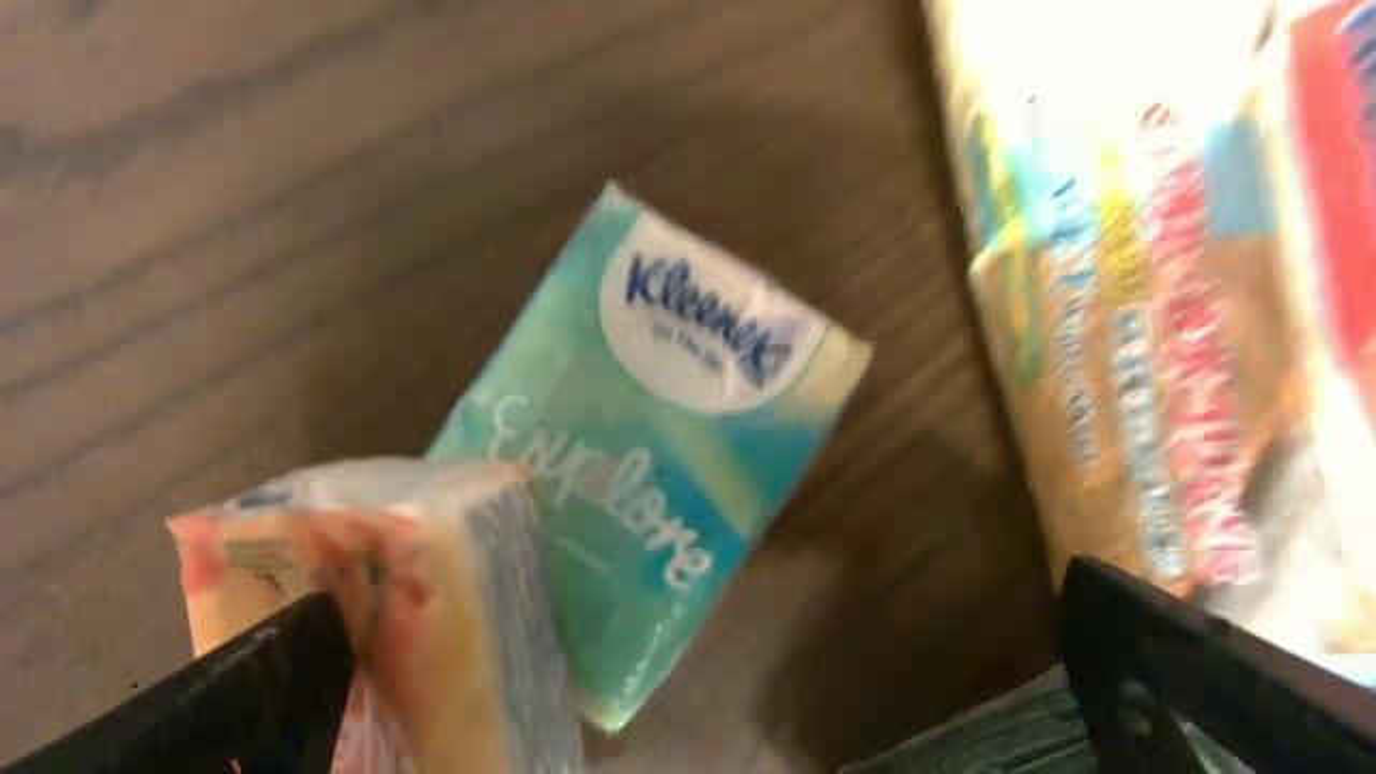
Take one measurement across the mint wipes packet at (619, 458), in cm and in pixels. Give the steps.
Actual size: about 5.2 cm
Opposite edges: (485, 367), (749, 546)
Apparent size = sqrt((749 - 485)^2 + (546 - 367)^2) = 319 px
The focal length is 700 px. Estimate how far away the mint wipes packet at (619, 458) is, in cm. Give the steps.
Distance = focal length * actual size / apparent size = 700 * 5.2 / 319 = 11.4 cm
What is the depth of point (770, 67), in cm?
15.0
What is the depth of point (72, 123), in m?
0.15
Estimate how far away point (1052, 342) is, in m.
0.12
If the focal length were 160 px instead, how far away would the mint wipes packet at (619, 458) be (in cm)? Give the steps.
Distance = focal length * actual size / apparent size = 160 * 5.2 / 319 = 2.6 cm
